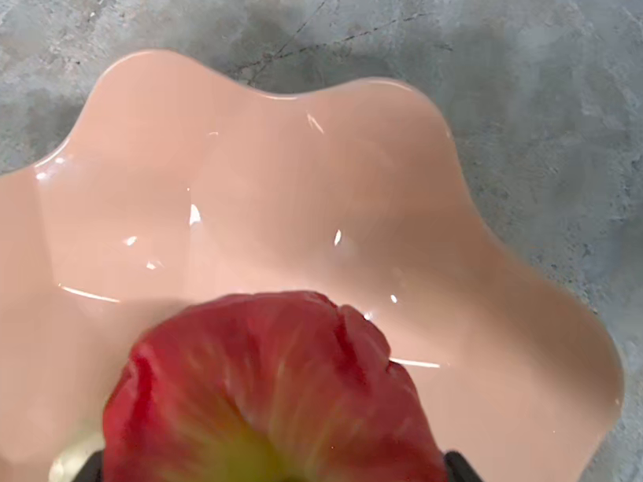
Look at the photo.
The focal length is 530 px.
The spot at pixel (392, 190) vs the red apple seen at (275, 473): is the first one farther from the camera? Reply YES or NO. YES.
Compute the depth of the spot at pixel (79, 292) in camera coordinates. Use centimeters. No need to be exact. The depth is 22 centimeters.
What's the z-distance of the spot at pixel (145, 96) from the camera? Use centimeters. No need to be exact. The spot at pixel (145, 96) sits about 19 centimeters away.
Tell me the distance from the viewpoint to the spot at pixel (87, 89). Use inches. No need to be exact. 10 inches, roughly.
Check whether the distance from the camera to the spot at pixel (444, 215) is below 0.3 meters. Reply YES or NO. YES.
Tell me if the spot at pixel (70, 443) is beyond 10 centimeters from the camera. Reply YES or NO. YES.
